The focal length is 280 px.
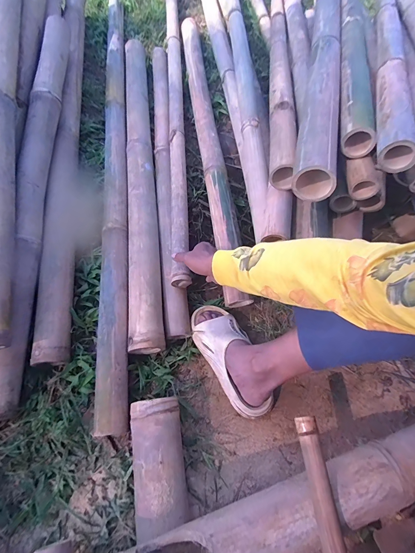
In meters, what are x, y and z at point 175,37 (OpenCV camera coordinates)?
(-0.116, -0.880, 1.044)

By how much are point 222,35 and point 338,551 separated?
137.2 centimetres

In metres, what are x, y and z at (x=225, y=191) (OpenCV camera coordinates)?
(0.048, -0.226, 0.753)

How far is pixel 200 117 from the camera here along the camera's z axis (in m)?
0.882

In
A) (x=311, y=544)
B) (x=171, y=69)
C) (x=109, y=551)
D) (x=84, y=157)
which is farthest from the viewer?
(x=171, y=69)

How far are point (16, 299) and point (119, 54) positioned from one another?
0.957m

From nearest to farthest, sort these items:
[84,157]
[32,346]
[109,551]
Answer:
1. [109,551]
2. [32,346]
3. [84,157]

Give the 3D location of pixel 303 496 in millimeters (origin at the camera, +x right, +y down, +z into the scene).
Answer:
(142, 324, 419)

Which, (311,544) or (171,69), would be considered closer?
(311,544)

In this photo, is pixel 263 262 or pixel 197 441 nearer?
pixel 263 262

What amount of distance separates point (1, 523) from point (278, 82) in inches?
43.10

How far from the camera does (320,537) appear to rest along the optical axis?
1.262ft

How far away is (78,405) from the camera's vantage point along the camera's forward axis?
59.5 centimetres

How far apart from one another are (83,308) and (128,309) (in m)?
0.137

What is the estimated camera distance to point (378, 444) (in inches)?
19.13

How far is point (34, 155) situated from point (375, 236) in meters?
0.939

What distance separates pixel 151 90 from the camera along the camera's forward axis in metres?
1.004

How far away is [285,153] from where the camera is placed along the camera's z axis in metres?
0.530

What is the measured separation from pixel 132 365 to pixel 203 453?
0.737ft

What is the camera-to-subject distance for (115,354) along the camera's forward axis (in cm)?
58.3

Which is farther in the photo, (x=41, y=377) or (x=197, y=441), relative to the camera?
(x=41, y=377)

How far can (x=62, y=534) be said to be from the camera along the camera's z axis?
0.489 metres

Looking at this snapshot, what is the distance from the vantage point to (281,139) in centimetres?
57.4
